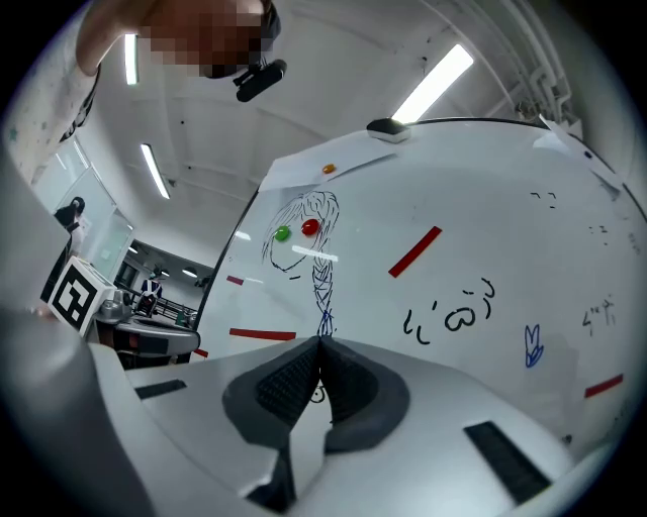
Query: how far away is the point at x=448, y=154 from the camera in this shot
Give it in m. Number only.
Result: 0.190
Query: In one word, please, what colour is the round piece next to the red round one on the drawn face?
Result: Green
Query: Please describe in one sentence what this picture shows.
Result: A wide-angle view past a gripper shows a whiteboard with marker doodles, red strips and small round coloured pieces, with a person at the upper left and a room in the background.
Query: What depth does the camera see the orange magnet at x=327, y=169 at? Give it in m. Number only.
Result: 0.307
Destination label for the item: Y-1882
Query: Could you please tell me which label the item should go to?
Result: Label Y-1882
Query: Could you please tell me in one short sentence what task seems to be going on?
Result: A gripper seems to be working with items on a whiteboard.
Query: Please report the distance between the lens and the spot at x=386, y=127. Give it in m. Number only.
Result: 0.266
